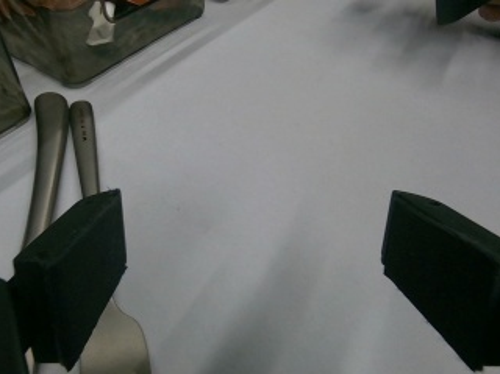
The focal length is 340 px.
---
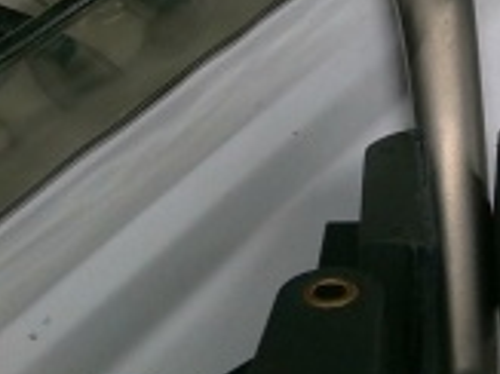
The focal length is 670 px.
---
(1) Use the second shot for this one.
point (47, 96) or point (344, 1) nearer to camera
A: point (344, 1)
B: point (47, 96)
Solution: B
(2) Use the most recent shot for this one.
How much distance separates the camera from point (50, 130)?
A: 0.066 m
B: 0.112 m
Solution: B
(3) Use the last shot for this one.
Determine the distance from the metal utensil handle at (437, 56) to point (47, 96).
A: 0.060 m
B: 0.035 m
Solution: A
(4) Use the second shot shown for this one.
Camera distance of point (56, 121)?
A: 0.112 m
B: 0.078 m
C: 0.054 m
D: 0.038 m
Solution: A
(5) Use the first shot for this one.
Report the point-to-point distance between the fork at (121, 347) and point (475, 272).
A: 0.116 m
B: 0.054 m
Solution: A
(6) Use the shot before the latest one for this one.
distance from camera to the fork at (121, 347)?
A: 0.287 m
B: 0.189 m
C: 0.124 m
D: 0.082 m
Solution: C
